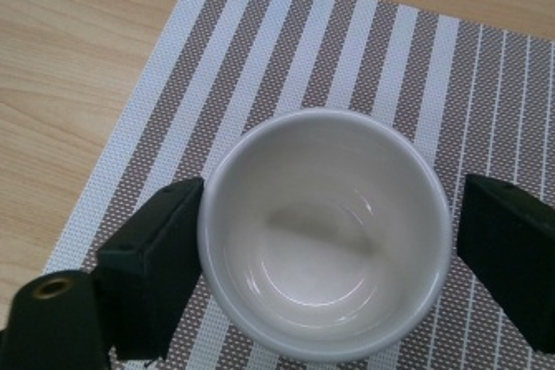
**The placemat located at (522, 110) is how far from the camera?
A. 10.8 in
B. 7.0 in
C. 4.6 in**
B.

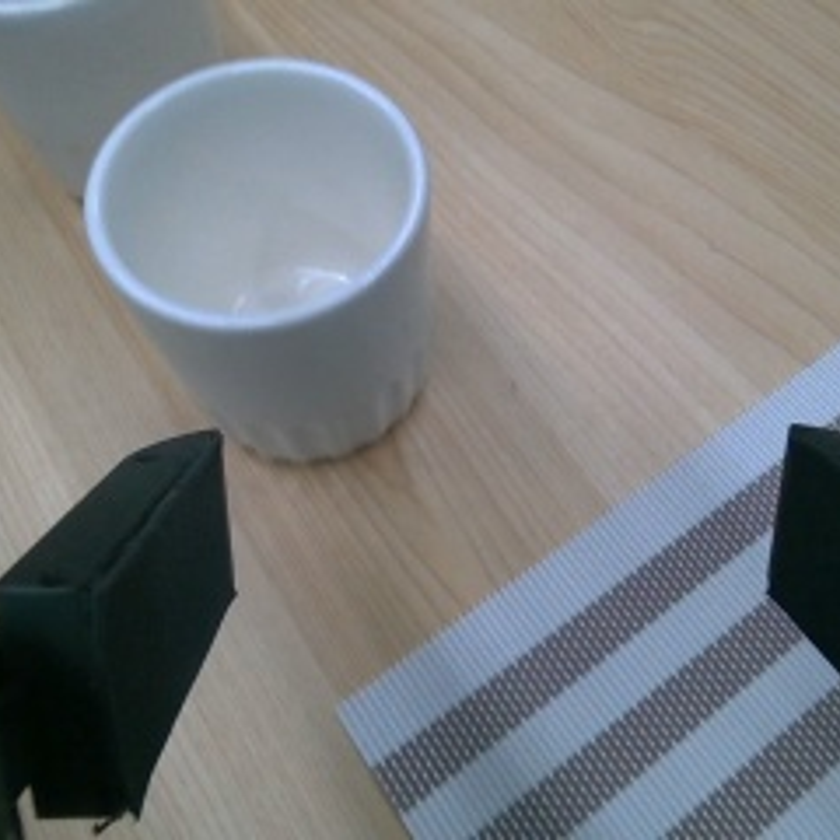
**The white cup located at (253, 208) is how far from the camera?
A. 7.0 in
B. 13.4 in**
A.

